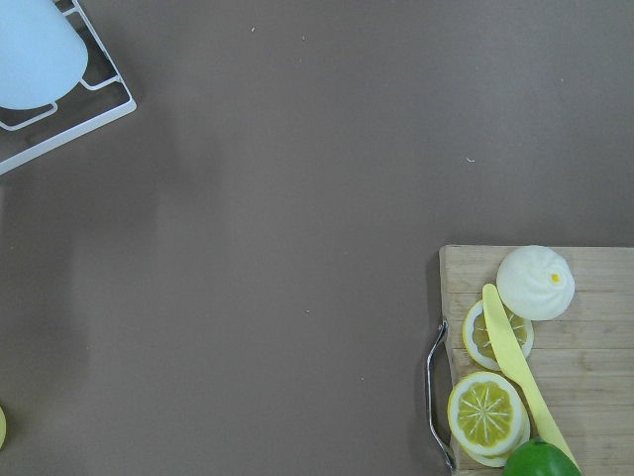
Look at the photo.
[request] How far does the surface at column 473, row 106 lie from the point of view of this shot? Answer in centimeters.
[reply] 42.9 cm.
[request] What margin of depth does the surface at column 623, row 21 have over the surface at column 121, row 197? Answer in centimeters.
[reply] 8.4 cm.
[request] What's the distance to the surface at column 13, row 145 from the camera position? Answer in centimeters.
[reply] 38.2 cm.
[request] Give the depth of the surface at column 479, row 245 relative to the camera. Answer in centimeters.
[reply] 38.6 cm.
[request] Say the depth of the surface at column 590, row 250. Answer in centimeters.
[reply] 39.6 cm.
